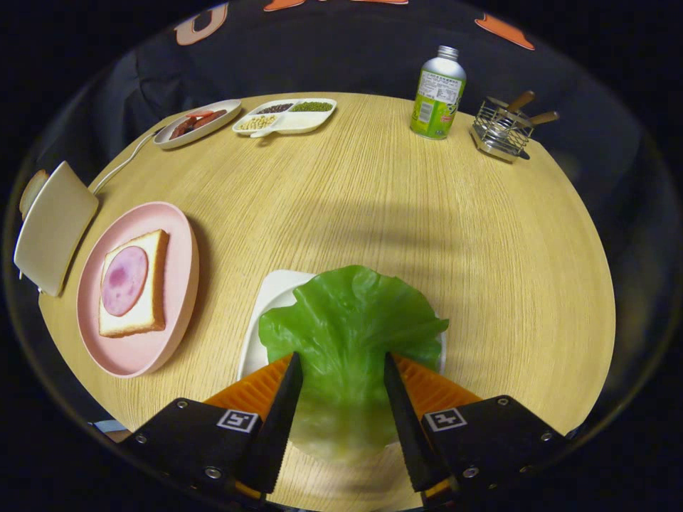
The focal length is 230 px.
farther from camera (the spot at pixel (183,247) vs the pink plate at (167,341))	The spot at pixel (183,247).
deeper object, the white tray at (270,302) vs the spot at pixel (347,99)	The spot at pixel (347,99).
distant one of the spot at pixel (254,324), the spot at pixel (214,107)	The spot at pixel (214,107).
